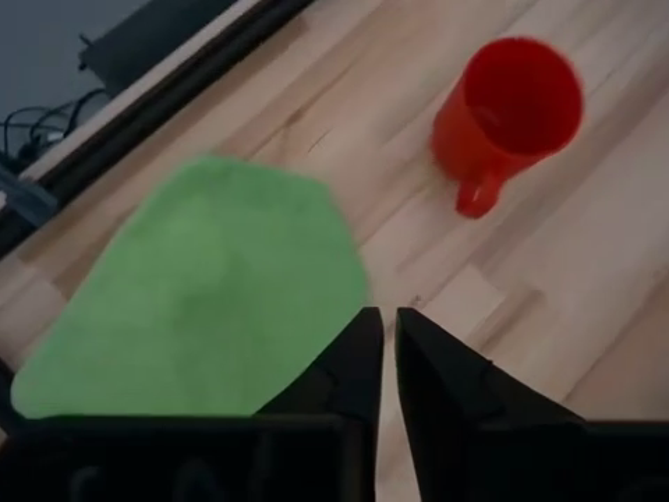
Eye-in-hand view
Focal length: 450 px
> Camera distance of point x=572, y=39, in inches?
16in
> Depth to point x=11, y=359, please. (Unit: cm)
33cm
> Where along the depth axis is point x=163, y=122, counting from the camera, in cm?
36cm
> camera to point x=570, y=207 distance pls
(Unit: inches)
15in
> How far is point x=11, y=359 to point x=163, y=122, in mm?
207mm
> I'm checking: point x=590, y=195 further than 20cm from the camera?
Yes
